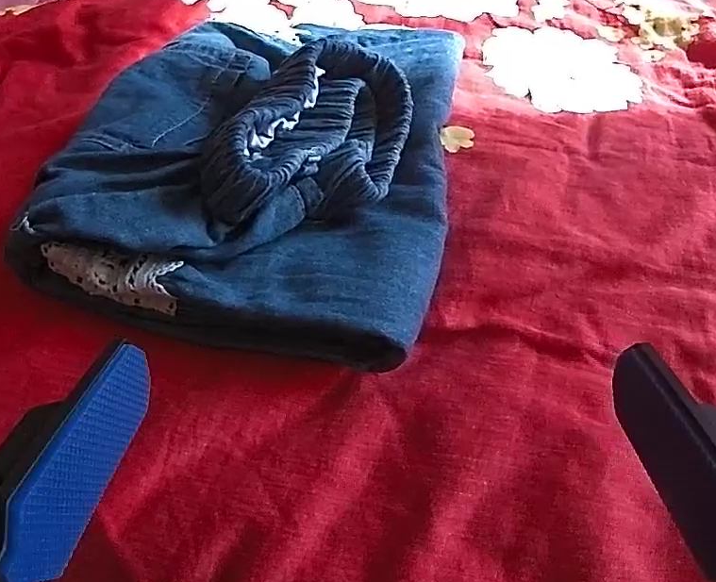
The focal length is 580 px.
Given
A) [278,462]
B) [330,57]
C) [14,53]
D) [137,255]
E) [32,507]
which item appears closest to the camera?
[32,507]

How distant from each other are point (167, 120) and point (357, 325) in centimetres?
14.5

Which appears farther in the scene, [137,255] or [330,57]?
[330,57]

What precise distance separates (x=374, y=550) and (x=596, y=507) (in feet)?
0.241

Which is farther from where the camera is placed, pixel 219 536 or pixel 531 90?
pixel 531 90

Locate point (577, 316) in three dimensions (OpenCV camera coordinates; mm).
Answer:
(88, 12, 222)

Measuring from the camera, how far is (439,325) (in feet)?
0.737

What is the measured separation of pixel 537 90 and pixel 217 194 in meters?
0.218

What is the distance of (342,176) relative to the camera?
0.772ft

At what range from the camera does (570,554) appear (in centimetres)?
16.7

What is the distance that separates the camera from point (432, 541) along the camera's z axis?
0.176 metres

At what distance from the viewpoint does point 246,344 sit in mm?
223

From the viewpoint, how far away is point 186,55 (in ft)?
0.955

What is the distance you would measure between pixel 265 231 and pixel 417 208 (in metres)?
0.067

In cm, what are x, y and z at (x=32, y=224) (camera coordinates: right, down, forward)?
(-13.4, -2.2, 21.2)

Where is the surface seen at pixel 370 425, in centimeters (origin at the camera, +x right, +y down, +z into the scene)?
(0.4, 4.9, 20.4)

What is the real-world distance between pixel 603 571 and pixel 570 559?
0.012 metres

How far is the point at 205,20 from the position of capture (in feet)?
1.300

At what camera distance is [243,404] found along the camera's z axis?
0.213m

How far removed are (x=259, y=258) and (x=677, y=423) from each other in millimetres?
183

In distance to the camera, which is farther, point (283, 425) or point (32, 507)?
point (283, 425)

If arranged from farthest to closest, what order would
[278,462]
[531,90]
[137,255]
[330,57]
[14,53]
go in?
1. [14,53]
2. [531,90]
3. [330,57]
4. [137,255]
5. [278,462]

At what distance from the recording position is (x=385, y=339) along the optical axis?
0.656 ft
